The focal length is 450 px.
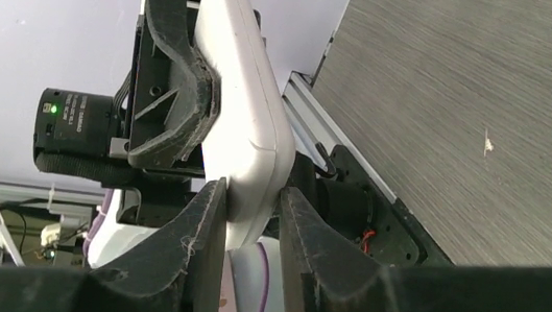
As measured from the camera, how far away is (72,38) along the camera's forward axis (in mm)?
618

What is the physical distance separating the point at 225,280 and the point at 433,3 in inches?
22.71

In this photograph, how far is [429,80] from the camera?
1.498ft

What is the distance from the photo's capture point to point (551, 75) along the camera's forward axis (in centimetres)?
33.9

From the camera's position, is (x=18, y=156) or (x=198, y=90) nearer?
(x=198, y=90)

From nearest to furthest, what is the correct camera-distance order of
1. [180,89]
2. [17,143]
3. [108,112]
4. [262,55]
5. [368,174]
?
[262,55]
[180,89]
[108,112]
[368,174]
[17,143]

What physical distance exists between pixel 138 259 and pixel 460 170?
1.220ft

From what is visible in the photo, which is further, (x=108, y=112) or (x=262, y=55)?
(x=108, y=112)

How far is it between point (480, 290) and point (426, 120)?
1.449ft

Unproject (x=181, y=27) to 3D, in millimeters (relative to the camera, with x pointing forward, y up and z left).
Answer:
(231, 67, 50)

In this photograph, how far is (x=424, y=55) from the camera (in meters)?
0.468

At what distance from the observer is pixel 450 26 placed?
17.31 inches

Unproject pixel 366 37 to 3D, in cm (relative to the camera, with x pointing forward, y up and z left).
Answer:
(56.8, 15.0, -11.4)

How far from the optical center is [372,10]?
1.850 ft

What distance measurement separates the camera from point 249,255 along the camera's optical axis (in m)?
0.779

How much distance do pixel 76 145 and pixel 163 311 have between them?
0.276 metres

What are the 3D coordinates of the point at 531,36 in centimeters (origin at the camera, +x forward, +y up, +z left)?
(35.9, 9.5, -20.2)

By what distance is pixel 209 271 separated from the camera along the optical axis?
86 mm

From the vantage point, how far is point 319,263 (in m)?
0.083

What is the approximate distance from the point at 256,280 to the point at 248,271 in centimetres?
3.1

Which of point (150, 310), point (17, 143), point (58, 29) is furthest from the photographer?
point (17, 143)

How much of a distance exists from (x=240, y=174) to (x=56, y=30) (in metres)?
0.579
